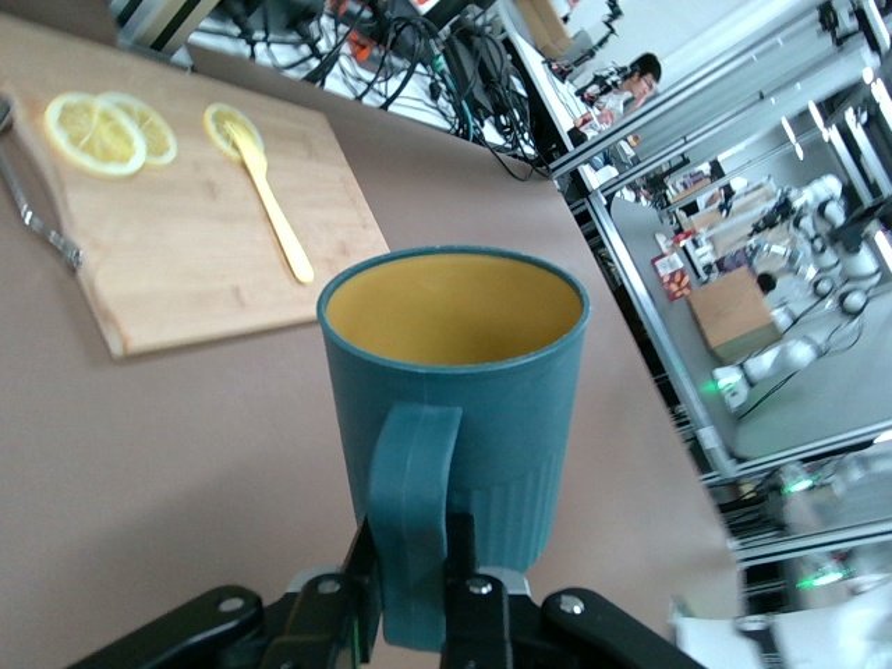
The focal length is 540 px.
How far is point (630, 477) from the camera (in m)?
1.021
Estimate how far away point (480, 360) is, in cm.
20.1
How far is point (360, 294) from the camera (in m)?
0.172
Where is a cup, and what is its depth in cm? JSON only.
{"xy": [453, 342], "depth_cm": 19.8}
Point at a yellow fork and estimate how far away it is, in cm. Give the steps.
Pixel: (252, 154)
Endpoints: (237, 125), (310, 282)
Apparent size = √((310 - 237)² + (282 - 125)²) = 173 px
Physical size ≈ 15.8 cm
Distance = focal length × physical size / apparent size = 540 × 15.8 / 173 = 49.3 cm
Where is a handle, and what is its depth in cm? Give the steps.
Pixel: (416, 442)
Endpoints: (370, 523), (445, 529)
Apparent size = √((445 - 370)² + (529 - 523)²) = 75 px
Physical size ≈ 1.7 cm
Distance = focal length × physical size / apparent size = 540 × 1.7 / 75 = 12.2 cm
